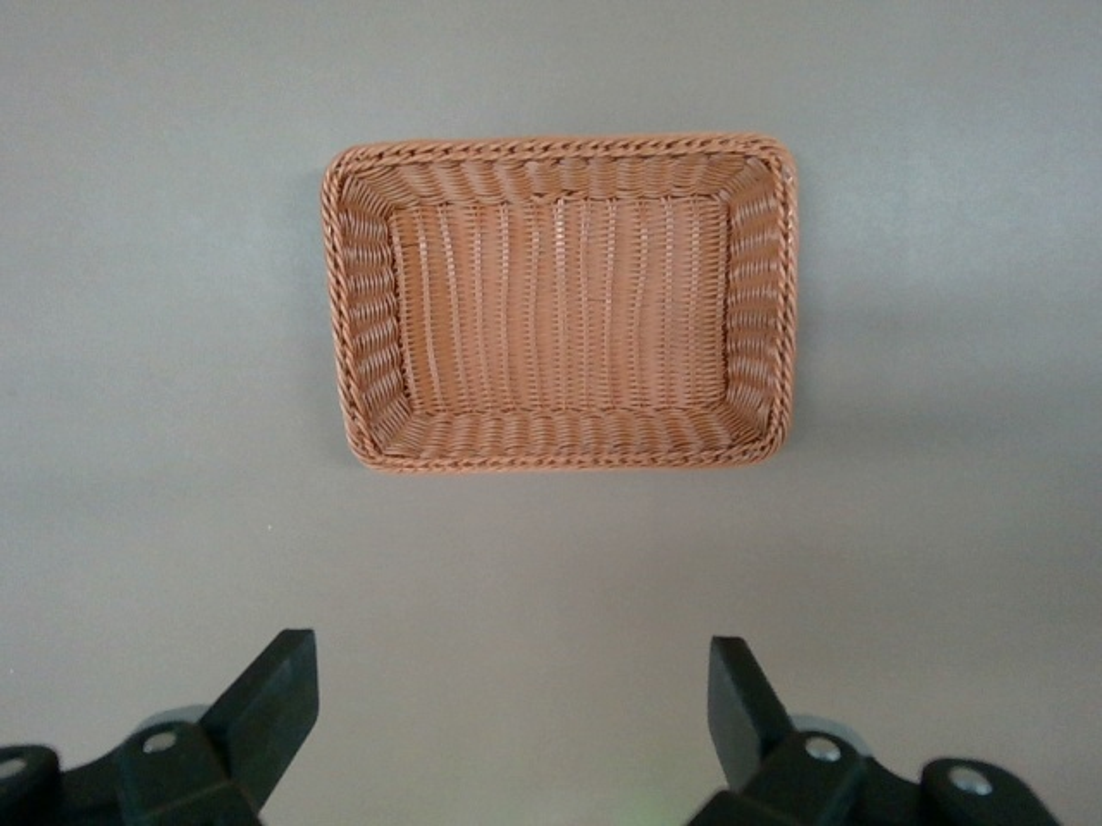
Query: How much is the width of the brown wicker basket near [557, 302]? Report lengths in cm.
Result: Approximately 24.3 centimetres
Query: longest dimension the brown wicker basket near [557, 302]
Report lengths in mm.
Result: Approximately 343 millimetres
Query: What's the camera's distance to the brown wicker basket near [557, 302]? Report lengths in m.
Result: Approximately 0.552 metres
